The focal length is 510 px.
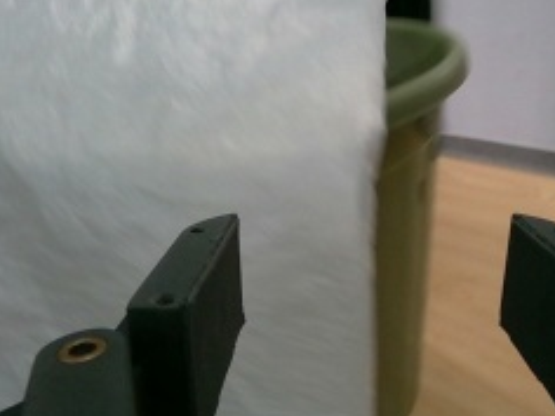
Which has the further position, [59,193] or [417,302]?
[417,302]

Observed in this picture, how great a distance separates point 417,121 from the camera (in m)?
0.187

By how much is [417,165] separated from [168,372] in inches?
6.07

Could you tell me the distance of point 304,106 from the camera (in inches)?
6.51

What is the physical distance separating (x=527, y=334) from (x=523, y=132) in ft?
6.261

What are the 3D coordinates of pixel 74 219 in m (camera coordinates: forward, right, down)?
(0.172, -0.065, 0.004)

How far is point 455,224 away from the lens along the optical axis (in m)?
0.452

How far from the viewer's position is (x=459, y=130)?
6.385ft

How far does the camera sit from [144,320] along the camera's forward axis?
0.221ft

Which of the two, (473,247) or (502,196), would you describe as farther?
(502,196)

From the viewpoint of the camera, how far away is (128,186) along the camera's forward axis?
17.0 centimetres

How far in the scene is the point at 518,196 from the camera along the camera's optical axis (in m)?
0.476

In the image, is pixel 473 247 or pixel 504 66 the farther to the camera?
pixel 504 66

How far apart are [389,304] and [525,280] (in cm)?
14.1

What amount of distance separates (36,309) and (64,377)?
12.9 centimetres

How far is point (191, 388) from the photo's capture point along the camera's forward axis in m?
0.068

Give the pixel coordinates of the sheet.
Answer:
(99,153)

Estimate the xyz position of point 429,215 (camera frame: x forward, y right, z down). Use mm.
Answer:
(231, 71, 3)
